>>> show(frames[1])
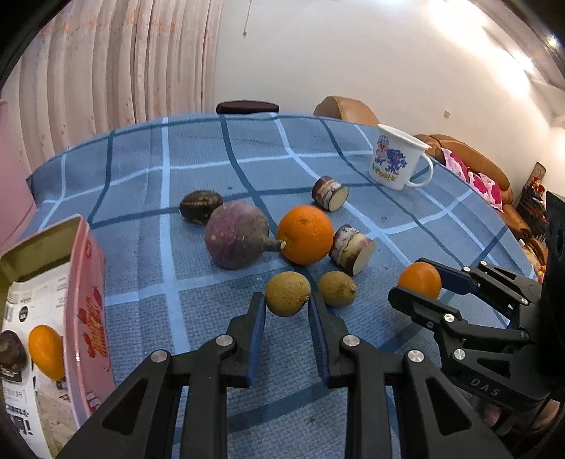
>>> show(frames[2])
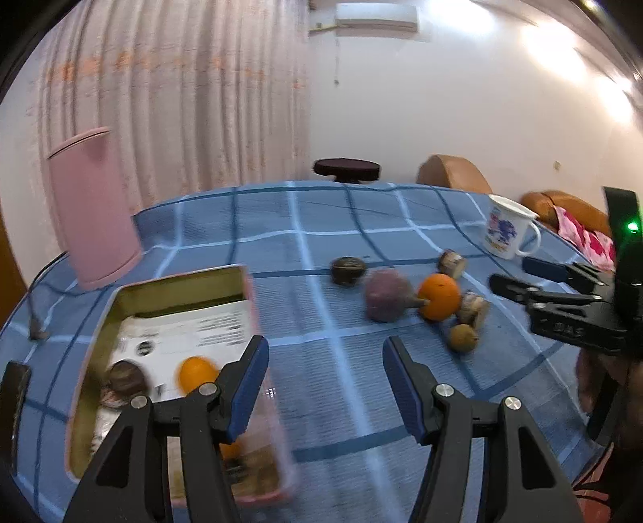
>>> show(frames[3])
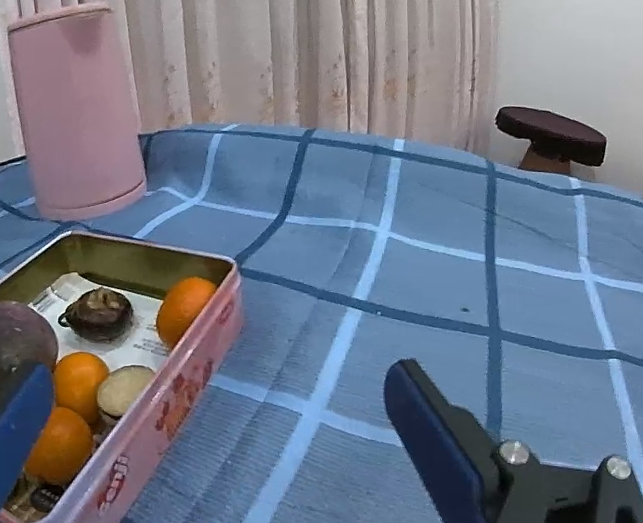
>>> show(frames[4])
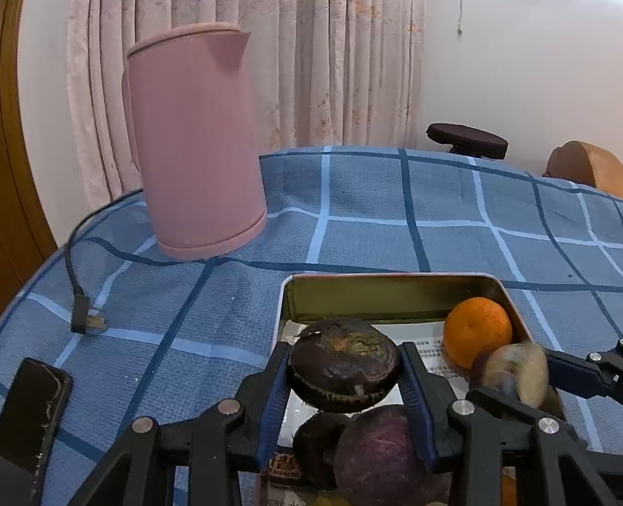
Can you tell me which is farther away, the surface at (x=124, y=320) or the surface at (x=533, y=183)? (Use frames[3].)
the surface at (x=533, y=183)
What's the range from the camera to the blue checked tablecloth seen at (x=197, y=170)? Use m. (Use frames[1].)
about 0.279 metres
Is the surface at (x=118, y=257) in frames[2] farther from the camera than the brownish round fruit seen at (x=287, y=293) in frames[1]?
yes
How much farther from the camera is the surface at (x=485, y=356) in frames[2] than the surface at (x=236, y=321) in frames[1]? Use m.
0.101 metres
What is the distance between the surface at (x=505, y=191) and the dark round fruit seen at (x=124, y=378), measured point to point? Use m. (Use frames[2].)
about 3.055 metres
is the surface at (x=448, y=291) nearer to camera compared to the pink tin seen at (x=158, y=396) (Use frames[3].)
no
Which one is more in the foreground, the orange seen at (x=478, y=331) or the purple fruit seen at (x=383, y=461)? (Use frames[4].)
the purple fruit
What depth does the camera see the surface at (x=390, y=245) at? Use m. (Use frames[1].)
about 0.210 metres
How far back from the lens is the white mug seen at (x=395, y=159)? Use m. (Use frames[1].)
about 0.301 metres
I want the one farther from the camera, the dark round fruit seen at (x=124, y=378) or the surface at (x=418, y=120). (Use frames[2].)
the surface at (x=418, y=120)
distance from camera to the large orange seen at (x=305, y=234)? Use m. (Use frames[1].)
about 0.161 metres
